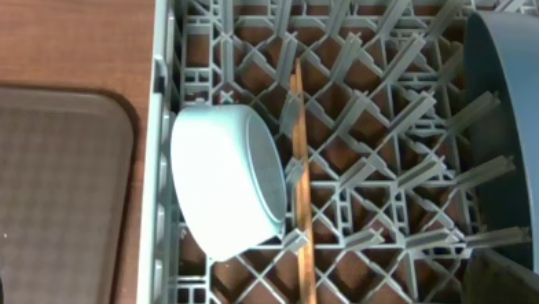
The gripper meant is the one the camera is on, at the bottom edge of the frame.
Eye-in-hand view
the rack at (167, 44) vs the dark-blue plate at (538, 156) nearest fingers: dark-blue plate
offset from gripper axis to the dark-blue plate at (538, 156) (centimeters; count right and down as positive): [15.0, 3.5]
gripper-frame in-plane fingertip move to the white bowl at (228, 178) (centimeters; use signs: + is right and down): [-0.6, 8.2]
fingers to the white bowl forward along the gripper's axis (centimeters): 18.1
